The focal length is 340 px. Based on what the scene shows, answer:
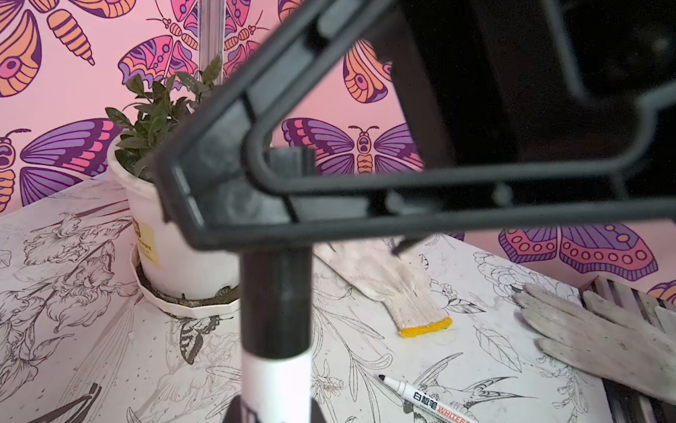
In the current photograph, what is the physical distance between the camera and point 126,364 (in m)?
0.278

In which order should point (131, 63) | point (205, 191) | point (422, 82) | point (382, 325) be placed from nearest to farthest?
1. point (205, 191)
2. point (422, 82)
3. point (382, 325)
4. point (131, 63)

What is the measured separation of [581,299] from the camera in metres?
0.541

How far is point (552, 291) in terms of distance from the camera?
538mm

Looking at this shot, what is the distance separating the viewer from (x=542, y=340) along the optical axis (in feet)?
1.464

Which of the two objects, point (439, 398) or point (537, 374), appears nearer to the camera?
point (439, 398)

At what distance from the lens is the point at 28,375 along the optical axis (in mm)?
244

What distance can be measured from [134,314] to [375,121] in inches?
18.35

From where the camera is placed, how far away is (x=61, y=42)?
1.290 ft

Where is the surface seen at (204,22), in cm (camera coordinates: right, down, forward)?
(-25.2, -33.0, 61.0)

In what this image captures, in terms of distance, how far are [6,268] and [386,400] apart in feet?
1.390

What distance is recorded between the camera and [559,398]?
39.3 cm

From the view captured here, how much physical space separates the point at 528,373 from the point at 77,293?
49.3cm

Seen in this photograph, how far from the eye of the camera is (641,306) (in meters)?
0.561

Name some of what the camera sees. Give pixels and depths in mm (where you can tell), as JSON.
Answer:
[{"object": "potted plant", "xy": [148, 129]}, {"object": "fitted black cap", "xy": [274, 305]}, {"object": "knit glove", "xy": [388, 278]}, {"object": "held pen", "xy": [276, 399], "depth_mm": 59}]

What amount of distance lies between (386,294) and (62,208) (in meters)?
0.446

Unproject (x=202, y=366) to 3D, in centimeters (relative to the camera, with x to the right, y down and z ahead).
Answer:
(-12.9, 13.7, 30.0)

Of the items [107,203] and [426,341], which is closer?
[426,341]
